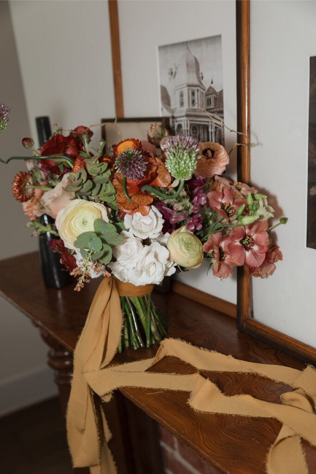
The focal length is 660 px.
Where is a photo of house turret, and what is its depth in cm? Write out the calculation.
Location: (193, 87)
Edges: (188, 41), (200, 140)
Apparent span = sqrt((200 - 188)**2 + (140 - 41)**2) = 100 px
Real span ~ 17.6 cm
Depth = focal length * real span / apparent span = 660 * 17.6 / 100 = 116.2 cm
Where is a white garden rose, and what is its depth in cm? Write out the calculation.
Location: (145, 266)
Edges: (113, 273), (172, 260)
Apparent span = sqrt((172 - 113)**2 + (273 - 260)**2) = 60 px
Real span ~ 9.0 cm
Depth = focal length * real span / apparent span = 660 * 9.0 / 60 = 99.0 cm
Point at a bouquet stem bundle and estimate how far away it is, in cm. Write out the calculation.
Location: (140, 322)
Edges: (139, 296), (140, 347)
Apparent span = sqrt((140 - 139)**2 + (347 - 296)**2) = 51 px
Real span ~ 8.5 cm
Depth = focal length * real span / apparent span = 660 * 8.5 / 51 = 110.0 cm
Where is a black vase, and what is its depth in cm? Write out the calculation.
Location: (51, 260)
Edges: (41, 215), (58, 288)
Apparent span = sqrt((58 - 41)**2 + (288 - 215)**2) = 75 px
Real span ~ 15.4 cm
Depth = focal length * real span / apparent span = 660 * 15.4 / 75 = 135.5 cm
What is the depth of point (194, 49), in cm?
112.9
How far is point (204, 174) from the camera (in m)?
1.014
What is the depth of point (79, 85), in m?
1.511
